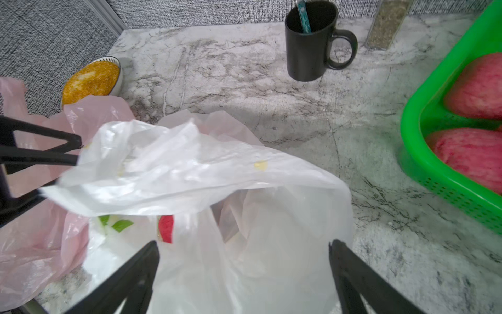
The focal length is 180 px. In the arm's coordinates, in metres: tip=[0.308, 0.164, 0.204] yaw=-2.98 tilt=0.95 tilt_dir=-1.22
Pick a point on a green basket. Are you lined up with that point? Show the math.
Green basket: pixel (452, 188)
Going straight down, the gripper lands at: (277, 248)
Offset right in the image ≈ 0.179 m
Offset up in the image ≈ 0.051 m
Image right, in the arm's axes = (cos(yaw), sin(yaw)) = (cos(-2.98), sin(-2.98)) = (-0.987, -0.161)
Image up, in the arm's axes = (-sin(yaw), cos(yaw)) = (0.161, -0.987)
Move = offset right · image right + offset up · image up = 0.179 · (-0.987, -0.161) + 0.051 · (0.161, -0.987) = (-0.168, -0.079) m
New position = tip + move = (0.308, 0.164) + (-0.168, -0.079) = (0.140, 0.085) m
Distance to move = √((-0.168)² + (-0.079)²) = 0.186 m
Lined up (within 0.02 m)? 0.186 ≥ 0.02, so no
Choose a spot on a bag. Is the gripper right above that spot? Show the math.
Bag: pixel (44, 239)
Going straight down, the gripper lands at: (277, 248)
Offset right in the image ≈ -0.400 m
Offset up in the image ≈ 0.006 m
Image right, in the arm's axes = (cos(yaw), sin(yaw)) = (cos(-2.98), sin(-2.98)) = (-0.987, -0.161)
Image up, in the arm's axes = (-sin(yaw), cos(yaw)) = (0.161, -0.987)
Move = offset right · image right + offset up · image up = -0.400 · (-0.987, -0.161) + 0.006 · (0.161, -0.987) = (0.396, 0.058) m
New position = tip + move = (0.308, 0.164) + (0.396, 0.058) = (0.704, 0.222) m
Distance to move = √(0.396² + 0.058²) = 0.400 m
Lined up (within 0.02 m)? 0.400 ≥ 0.02, so no
